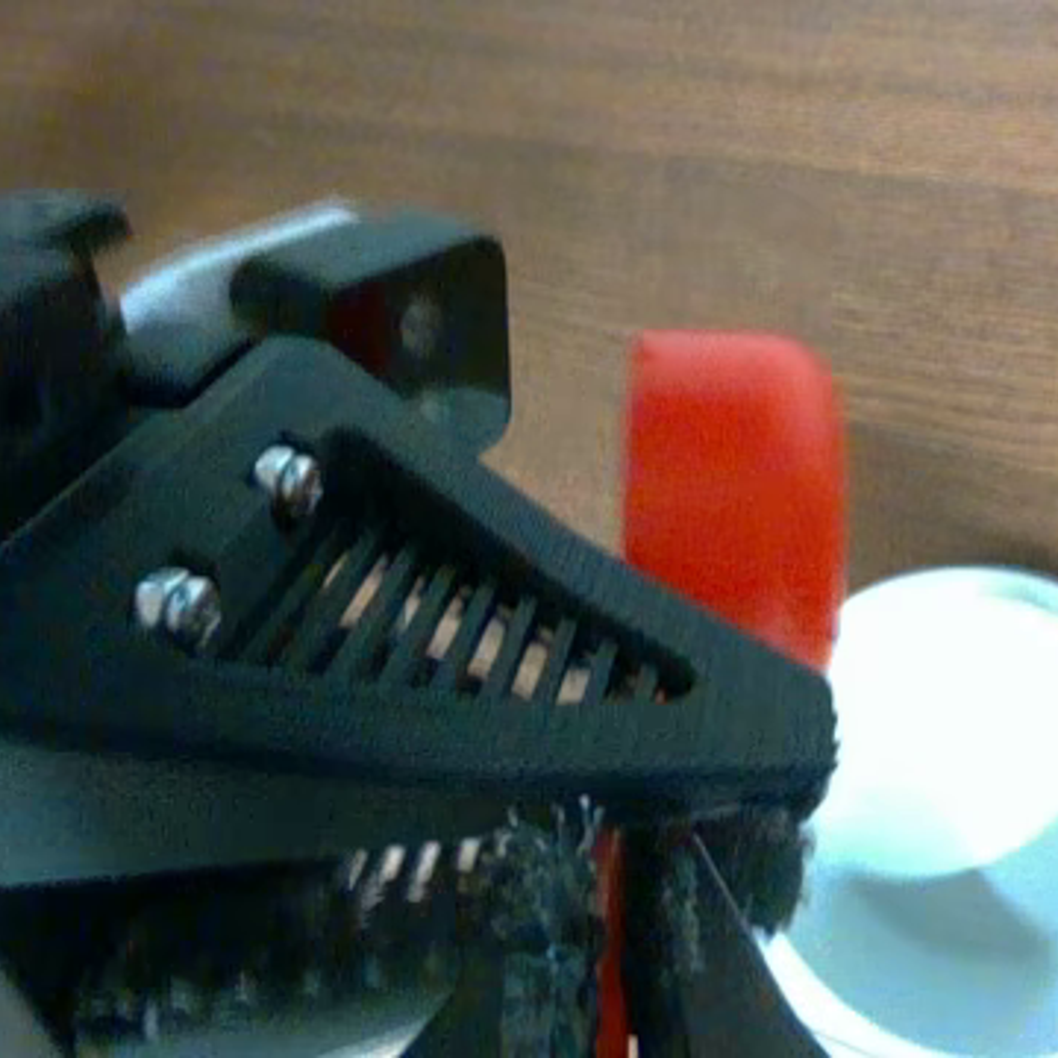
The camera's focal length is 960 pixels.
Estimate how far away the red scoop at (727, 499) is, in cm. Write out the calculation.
Actual span ≈ 2.8 cm
Opposite edges: (624, 499), (844, 499)
Span in the image = 844 − 624 = 220 px
Depth = focal length × actual span / span in the image = 960 × 2.8 / 220 = 12.2 cm
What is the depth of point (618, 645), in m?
0.099
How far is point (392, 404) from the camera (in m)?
0.111
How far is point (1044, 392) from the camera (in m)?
0.349
